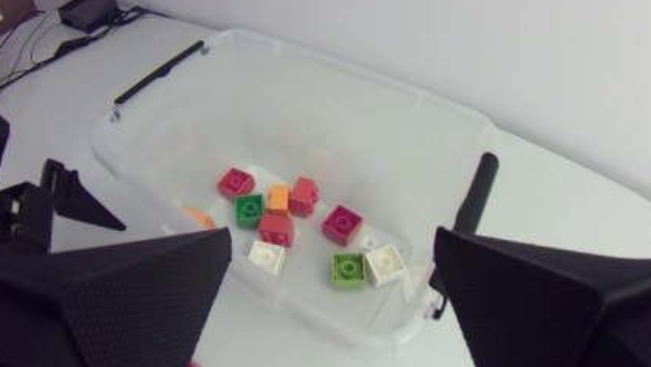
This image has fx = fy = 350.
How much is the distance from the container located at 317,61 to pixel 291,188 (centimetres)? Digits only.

17.5

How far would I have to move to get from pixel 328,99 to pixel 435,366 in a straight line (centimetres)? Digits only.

27.1

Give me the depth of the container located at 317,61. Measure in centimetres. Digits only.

29.1

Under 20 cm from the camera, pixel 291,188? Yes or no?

no

